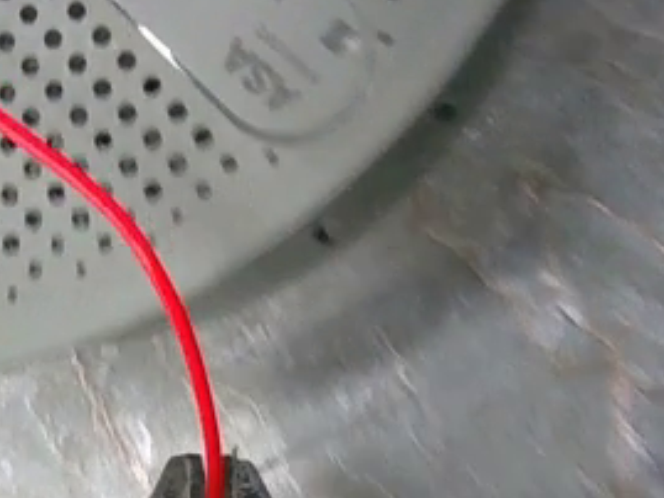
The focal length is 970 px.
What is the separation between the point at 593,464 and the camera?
179mm

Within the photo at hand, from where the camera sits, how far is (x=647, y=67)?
0.18 meters

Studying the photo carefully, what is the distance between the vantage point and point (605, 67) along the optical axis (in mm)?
181

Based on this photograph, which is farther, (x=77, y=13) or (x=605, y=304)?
(x=605, y=304)

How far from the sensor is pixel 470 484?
0.18 m

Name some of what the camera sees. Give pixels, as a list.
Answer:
- red cable (112, 213)

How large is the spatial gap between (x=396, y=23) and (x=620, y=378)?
9.0cm

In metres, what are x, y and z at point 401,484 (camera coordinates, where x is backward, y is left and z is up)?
(-0.183, -0.013, -0.045)

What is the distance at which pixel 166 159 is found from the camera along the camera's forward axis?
0.12 meters

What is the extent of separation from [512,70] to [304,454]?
0.08 metres

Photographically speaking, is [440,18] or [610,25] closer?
[440,18]

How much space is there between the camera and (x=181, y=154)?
0.12 m

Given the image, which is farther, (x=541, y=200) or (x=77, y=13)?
(x=541, y=200)

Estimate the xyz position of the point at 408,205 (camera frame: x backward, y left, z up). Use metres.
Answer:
(-0.184, -0.014, 0.008)

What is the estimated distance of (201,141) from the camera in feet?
0.40

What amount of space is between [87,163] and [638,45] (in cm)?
10.4

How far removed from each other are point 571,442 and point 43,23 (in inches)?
4.63

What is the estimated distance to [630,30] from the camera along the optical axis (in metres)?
0.18
